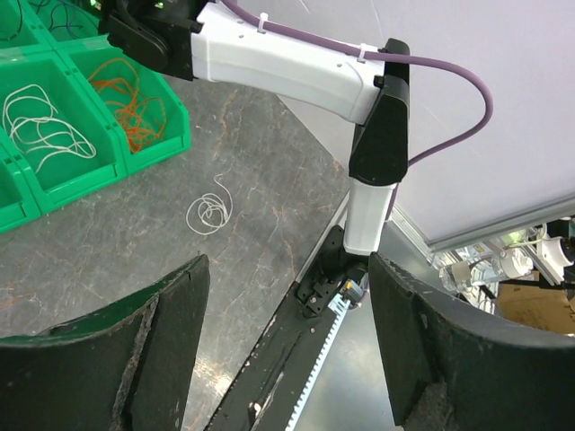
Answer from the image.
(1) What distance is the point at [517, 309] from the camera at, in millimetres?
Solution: 2529mm
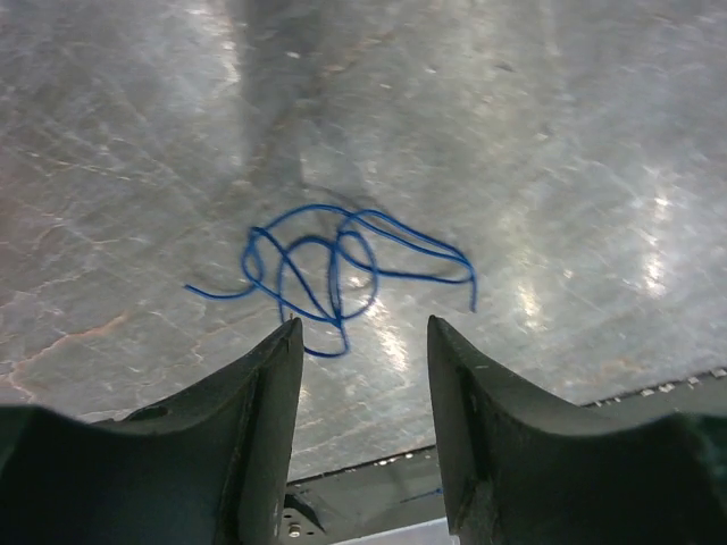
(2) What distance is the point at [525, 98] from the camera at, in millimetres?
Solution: 146mm
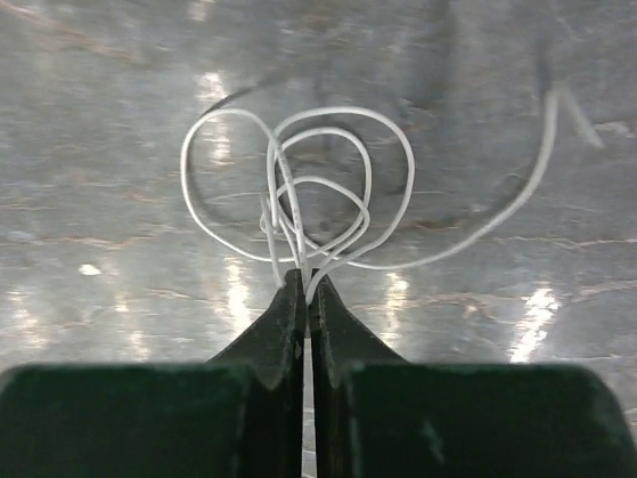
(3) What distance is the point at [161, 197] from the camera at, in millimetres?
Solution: 161mm
